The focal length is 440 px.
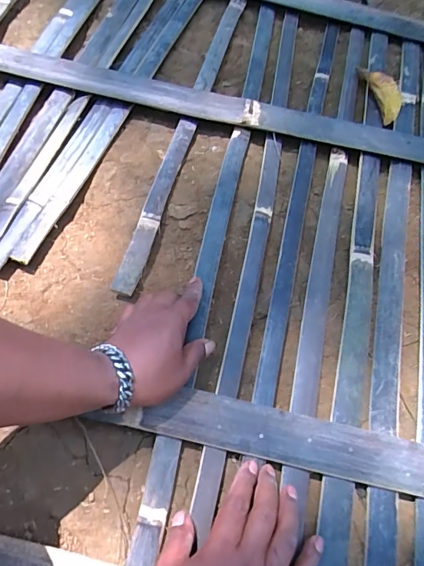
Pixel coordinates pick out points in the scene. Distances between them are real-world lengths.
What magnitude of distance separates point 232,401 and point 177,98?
16.13 inches

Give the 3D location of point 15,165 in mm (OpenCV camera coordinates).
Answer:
(-251, -150, 558)

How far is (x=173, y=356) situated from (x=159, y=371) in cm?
2.0

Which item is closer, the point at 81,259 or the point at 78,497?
the point at 78,497

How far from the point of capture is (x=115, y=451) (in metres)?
0.416

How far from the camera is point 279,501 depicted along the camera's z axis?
0.376 metres

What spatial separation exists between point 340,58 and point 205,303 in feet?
1.578

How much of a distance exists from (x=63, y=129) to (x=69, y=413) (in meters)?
0.396

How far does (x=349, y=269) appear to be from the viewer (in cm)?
51.0

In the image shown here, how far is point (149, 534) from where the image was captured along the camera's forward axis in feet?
1.241

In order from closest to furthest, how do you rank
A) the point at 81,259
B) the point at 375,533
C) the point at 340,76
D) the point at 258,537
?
the point at 258,537, the point at 375,533, the point at 81,259, the point at 340,76

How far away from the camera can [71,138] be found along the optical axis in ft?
1.900

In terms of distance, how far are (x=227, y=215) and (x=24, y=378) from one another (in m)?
0.319

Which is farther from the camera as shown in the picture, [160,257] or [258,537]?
[160,257]

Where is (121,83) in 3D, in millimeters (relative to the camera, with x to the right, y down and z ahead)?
(-125, -276, 603)

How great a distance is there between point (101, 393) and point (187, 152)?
1.180 feet

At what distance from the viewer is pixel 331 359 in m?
0.473

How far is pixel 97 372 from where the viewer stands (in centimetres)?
34.8

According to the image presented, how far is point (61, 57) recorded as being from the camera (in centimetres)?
62.6

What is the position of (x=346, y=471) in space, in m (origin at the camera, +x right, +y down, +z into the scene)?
(0.124, 0.173, 0.401)

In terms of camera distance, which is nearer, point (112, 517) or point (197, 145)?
point (112, 517)

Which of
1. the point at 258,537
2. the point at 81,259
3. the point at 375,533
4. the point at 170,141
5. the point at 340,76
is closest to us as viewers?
the point at 258,537

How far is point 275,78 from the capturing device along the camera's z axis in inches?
25.77
